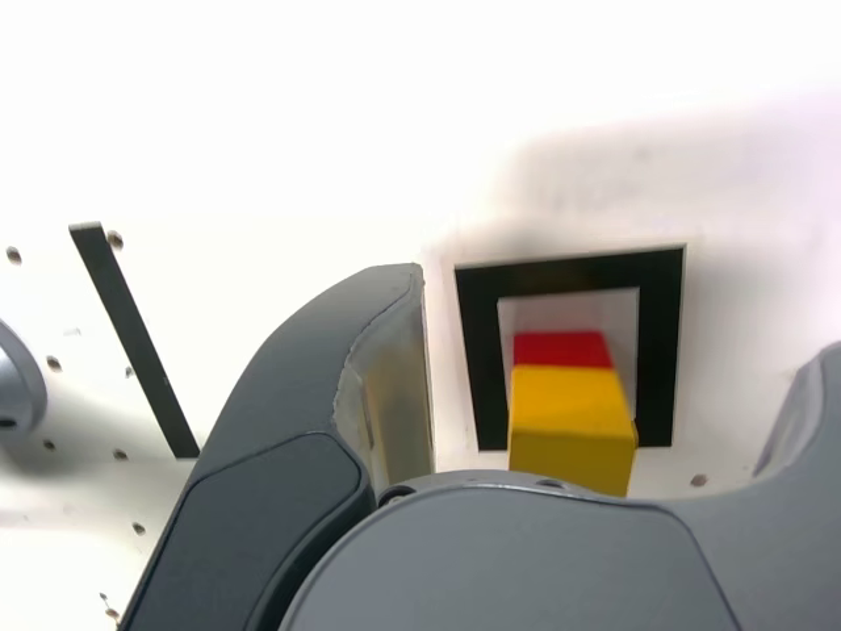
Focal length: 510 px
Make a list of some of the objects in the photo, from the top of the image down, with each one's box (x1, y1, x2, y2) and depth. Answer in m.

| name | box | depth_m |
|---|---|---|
| red block | [514, 331, 612, 368] | 0.224 |
| yellow block | [509, 365, 637, 496] | 0.177 |

